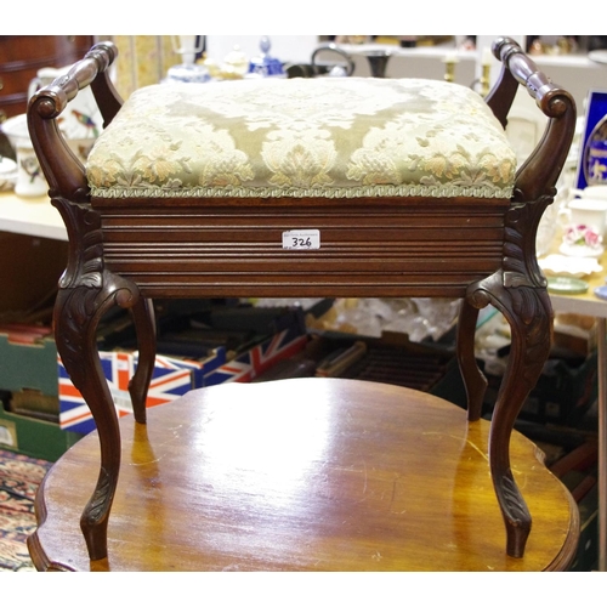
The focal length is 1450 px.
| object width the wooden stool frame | 0.51 meters |
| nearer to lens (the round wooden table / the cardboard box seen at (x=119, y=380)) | the round wooden table |
